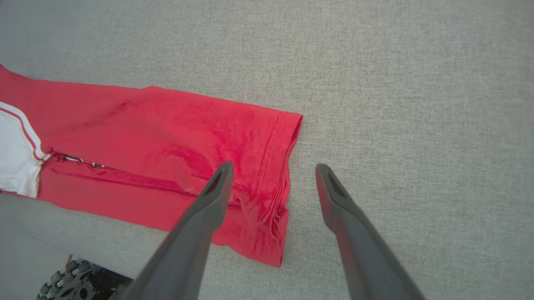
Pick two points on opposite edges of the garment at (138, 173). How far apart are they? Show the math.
Real span: about 14.4 cm
Edge pixels: (129, 222), (156, 86)
Span in pixels = sqrt((156 - 129)^2 + (222 - 86)^2) = 139 px
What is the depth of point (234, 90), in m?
0.201
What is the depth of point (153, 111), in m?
0.204
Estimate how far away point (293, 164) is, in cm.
18.0
